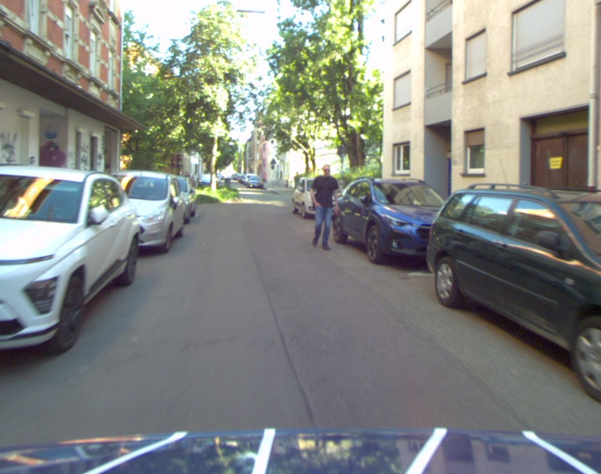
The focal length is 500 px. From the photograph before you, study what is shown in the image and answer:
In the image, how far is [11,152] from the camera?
1114cm

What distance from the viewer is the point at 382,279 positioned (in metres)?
8.63

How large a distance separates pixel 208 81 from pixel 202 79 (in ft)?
1.12

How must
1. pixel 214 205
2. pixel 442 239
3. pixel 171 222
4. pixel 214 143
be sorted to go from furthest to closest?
pixel 214 143
pixel 214 205
pixel 171 222
pixel 442 239

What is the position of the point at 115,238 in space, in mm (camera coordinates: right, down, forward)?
(-2240, 8, 5977)

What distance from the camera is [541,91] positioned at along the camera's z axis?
447 inches

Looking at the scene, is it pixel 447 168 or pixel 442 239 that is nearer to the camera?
pixel 442 239

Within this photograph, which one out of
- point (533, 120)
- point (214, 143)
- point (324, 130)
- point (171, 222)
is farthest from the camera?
point (324, 130)

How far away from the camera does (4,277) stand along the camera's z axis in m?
3.74

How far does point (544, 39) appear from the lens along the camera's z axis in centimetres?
1138

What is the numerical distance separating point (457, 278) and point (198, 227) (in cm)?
1076

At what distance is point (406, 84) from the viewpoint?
19949 millimetres

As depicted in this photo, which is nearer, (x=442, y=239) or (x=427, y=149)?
(x=442, y=239)

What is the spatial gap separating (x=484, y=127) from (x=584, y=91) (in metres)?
3.90

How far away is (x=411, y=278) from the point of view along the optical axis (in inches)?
346

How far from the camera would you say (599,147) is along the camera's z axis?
9.79 metres

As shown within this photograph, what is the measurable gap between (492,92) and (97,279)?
11.7m

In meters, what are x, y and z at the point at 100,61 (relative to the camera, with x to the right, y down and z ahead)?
(-7.74, -6.75, 18.28)

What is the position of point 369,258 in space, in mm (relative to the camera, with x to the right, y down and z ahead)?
(1216, 354, 9329)

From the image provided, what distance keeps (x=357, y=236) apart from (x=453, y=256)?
419cm

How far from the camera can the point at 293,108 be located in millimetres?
41799

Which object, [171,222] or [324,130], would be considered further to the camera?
[324,130]

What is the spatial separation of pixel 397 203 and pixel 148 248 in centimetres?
562
